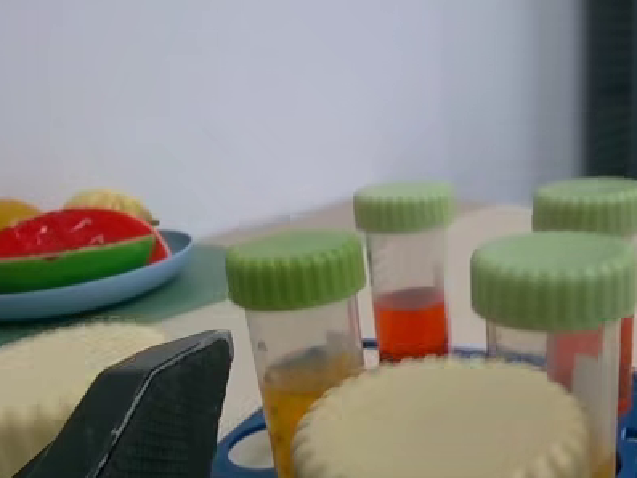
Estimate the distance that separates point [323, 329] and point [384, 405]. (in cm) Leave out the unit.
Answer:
7.4
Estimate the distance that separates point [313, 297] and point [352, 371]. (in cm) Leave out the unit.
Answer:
2.8
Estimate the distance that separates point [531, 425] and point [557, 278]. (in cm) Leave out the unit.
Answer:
5.0
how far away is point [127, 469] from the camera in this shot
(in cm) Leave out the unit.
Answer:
6.8
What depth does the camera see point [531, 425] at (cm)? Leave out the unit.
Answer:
7.0
